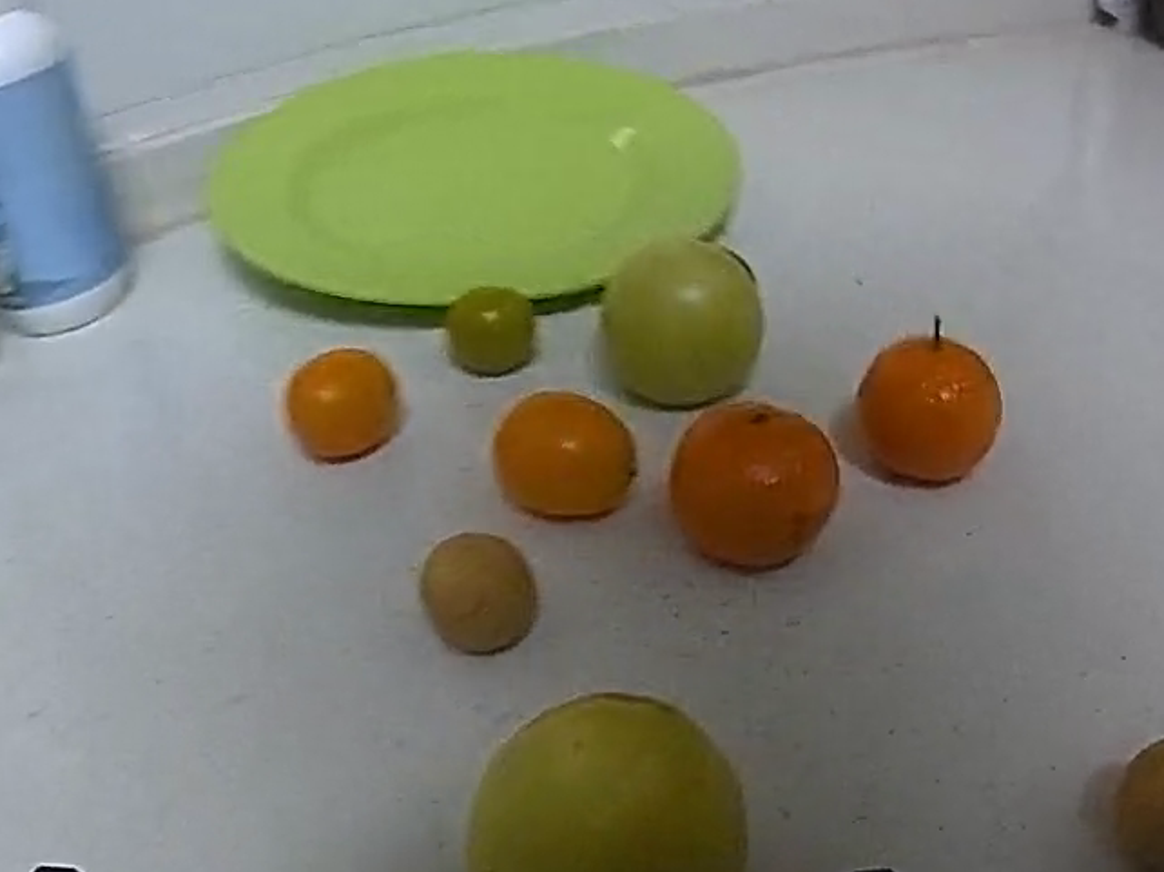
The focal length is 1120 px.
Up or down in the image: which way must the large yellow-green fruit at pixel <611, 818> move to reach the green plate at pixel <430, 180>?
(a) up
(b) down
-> a
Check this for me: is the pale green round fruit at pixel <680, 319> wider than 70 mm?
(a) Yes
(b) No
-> b
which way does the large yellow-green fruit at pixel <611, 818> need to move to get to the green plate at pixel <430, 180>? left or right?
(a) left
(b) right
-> a
